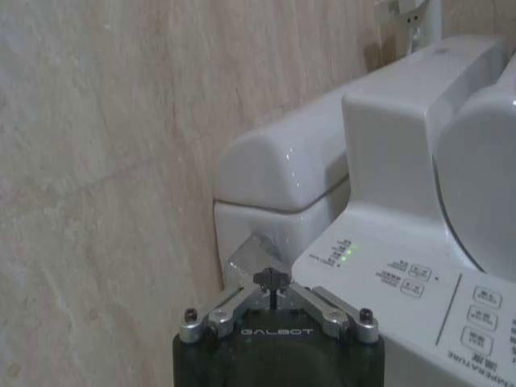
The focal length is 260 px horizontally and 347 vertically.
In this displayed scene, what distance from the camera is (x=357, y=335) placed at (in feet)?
0.37

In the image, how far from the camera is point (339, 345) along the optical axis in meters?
0.11

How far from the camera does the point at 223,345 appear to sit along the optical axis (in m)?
0.11
